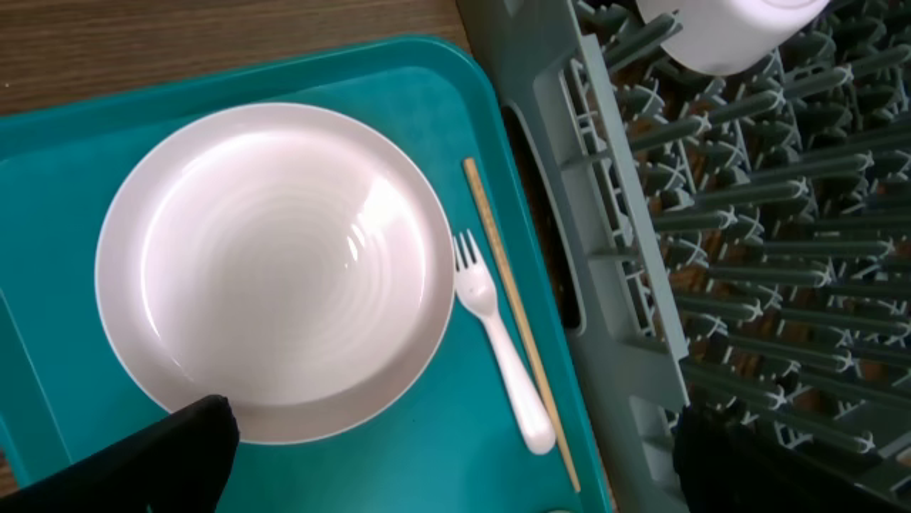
- How much reach is still needed along the approach axis to get level with the white bowl at <276, 275>, in cm? A rough figure will do. Spell it out.
- sixteen centimetres
- How far is the thin wooden stick in front of your fingers, counting only the gripper's forward direction, in cm? A rough figure will do. Spell it out.
- twenty-one centimetres
- quick check: the white bowl at <276, 275> left or right of the tool tip
- left
- Distance between end-effector fingertips and the white fork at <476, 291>, in cm? A rough figure will do. Spell it out.
- twenty centimetres
- Should you shift left or right to be lined up with the thin wooden stick?
- right
